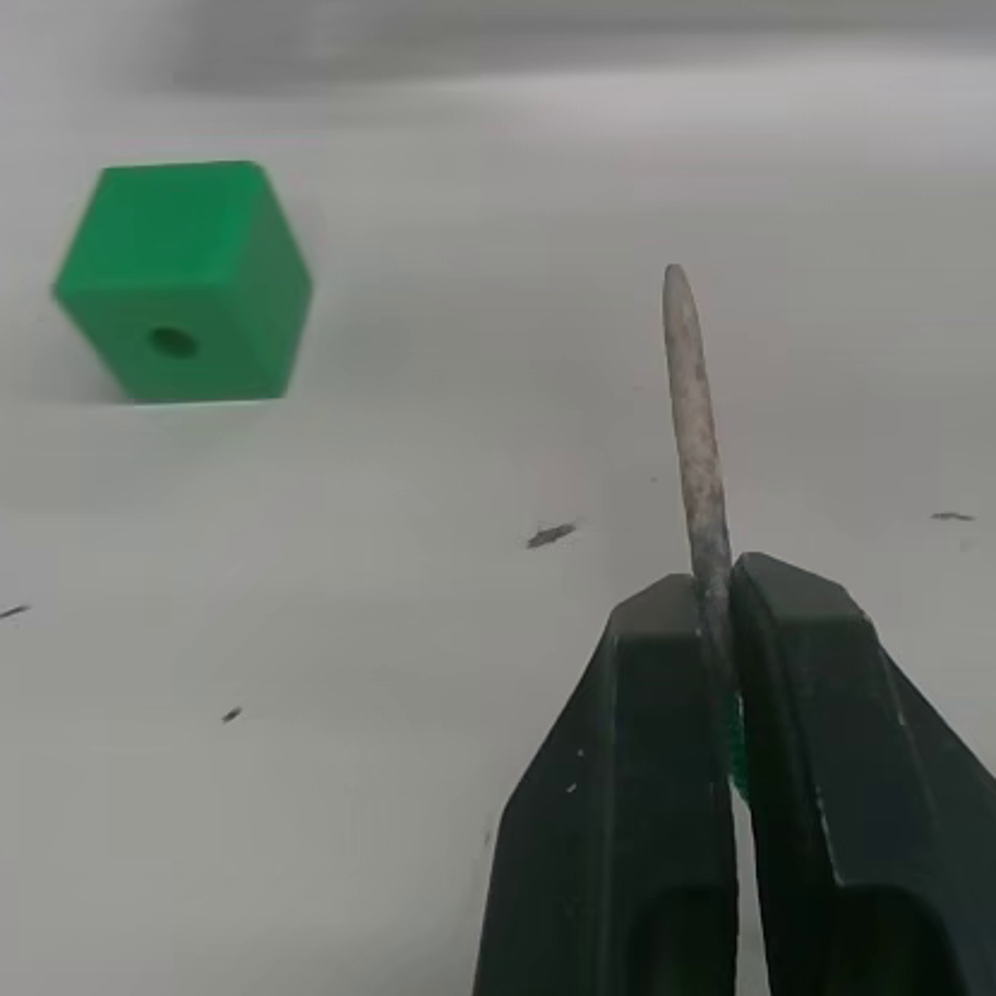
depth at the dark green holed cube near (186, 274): 14.4 centimetres
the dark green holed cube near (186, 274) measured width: 4.2 centimetres
